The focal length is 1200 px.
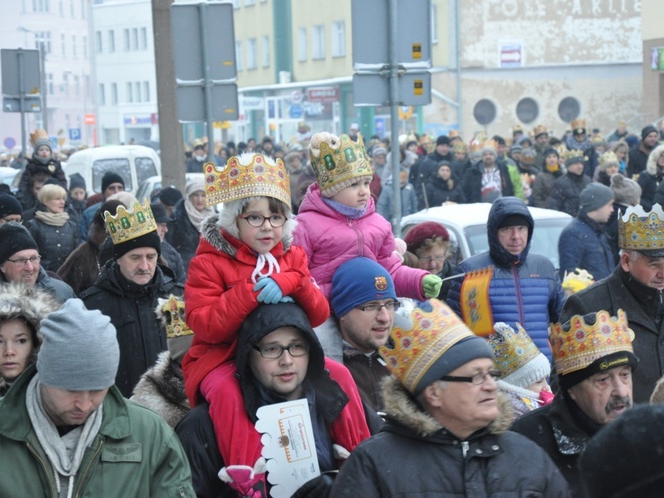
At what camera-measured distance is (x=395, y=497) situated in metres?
3.63

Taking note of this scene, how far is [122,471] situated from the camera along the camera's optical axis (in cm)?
389

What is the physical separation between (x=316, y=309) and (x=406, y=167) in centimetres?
1750

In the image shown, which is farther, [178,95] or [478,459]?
[178,95]

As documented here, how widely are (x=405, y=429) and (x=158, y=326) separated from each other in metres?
3.41

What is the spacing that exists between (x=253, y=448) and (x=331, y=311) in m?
1.18

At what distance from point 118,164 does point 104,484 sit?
18.4 metres

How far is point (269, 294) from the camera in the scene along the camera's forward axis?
4515 mm

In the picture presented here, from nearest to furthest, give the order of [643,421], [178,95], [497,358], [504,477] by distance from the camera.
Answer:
[643,421] < [504,477] < [497,358] < [178,95]

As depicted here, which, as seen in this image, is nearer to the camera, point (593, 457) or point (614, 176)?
point (593, 457)

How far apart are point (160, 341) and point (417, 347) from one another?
3286 millimetres

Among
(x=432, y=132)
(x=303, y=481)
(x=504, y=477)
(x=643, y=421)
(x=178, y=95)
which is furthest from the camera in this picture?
(x=432, y=132)

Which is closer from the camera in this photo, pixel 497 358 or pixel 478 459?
pixel 478 459

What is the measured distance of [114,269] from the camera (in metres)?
7.04

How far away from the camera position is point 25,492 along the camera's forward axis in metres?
3.81

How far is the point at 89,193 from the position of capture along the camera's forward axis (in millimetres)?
21697

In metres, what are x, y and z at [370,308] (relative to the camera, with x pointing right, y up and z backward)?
(0.17, -0.27, -5.36)

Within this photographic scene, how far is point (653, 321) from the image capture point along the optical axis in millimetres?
6113

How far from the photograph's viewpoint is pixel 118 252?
23.0 feet

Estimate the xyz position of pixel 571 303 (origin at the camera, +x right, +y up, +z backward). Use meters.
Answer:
(1.24, -0.28, -6.17)

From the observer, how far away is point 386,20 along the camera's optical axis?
9.65 meters

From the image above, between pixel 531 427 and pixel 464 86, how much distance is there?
4497cm

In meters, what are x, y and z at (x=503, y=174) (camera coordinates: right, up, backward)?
(2.77, 1.21, -19.34)
